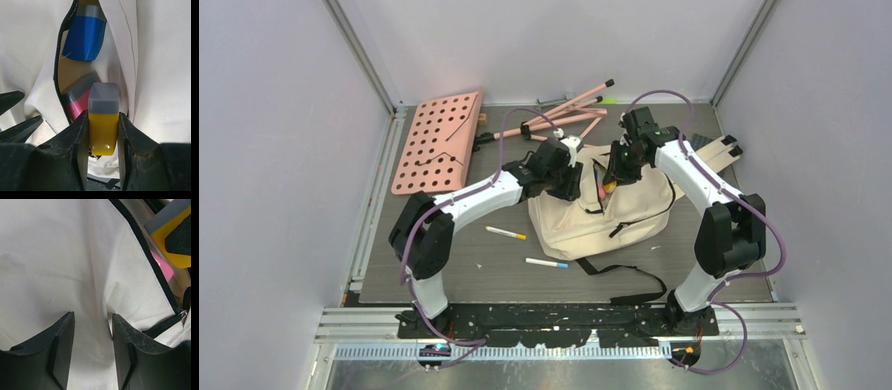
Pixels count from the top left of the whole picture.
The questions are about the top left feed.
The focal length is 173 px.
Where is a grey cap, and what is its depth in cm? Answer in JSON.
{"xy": [104, 99], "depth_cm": 11.9}
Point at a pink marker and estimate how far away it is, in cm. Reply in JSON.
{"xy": [76, 101], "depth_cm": 15.0}
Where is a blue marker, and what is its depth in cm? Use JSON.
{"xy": [84, 38], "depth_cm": 16.5}
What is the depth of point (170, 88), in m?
0.17
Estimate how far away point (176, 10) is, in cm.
14.7
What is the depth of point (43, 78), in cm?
14.2
